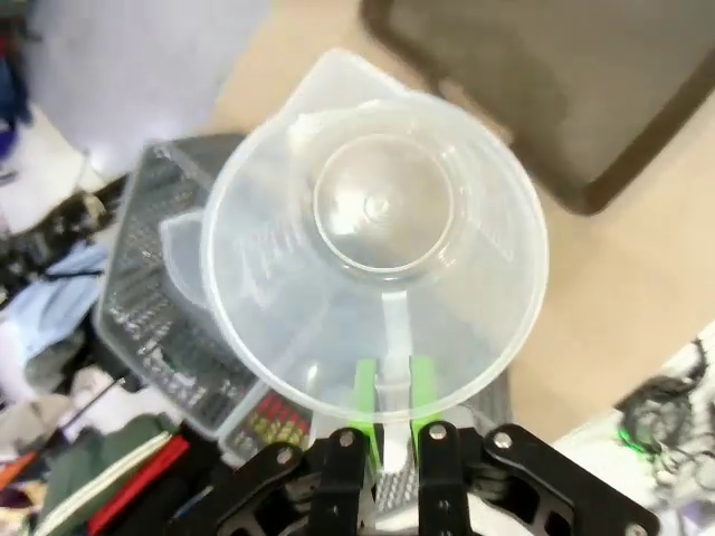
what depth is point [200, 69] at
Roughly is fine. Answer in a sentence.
The distance from the camera to point [200, 69] is 136 centimeters.

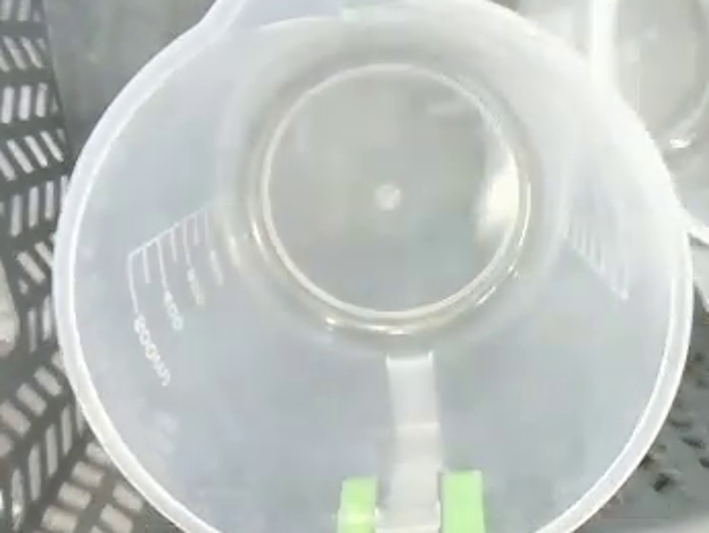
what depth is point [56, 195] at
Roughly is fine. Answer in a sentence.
The distance from the camera to point [56, 195] is 24 centimeters.

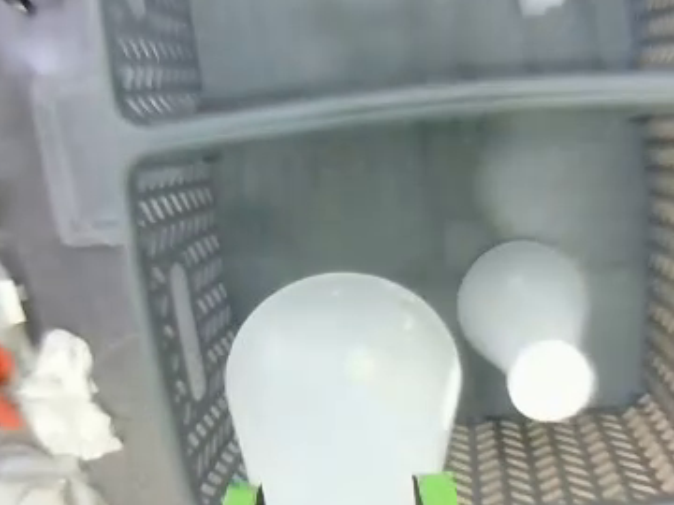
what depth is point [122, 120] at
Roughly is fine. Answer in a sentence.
The distance from the camera to point [122, 120] is 33 centimeters.

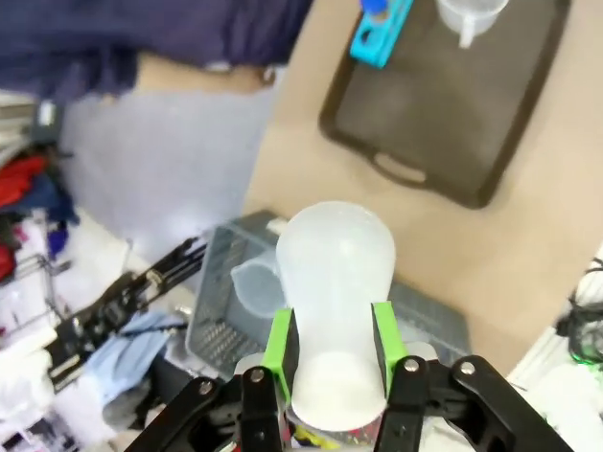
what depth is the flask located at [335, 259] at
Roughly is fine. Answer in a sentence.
The distance from the camera to the flask located at [335, 259] is 18 centimeters.

